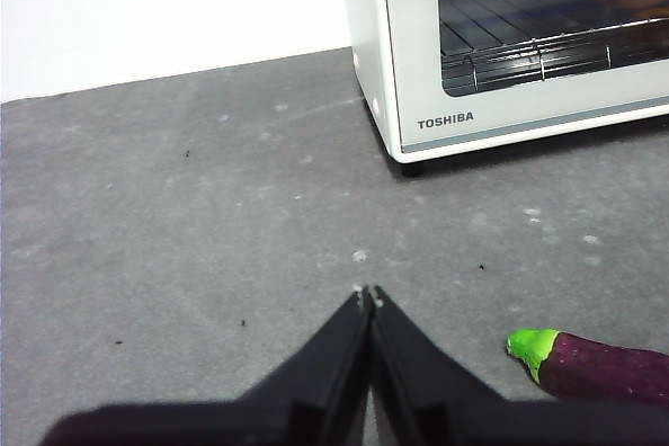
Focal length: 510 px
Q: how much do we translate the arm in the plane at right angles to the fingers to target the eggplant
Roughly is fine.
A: right 9 cm, down 7 cm
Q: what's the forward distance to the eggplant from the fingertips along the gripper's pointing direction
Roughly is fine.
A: 8 cm
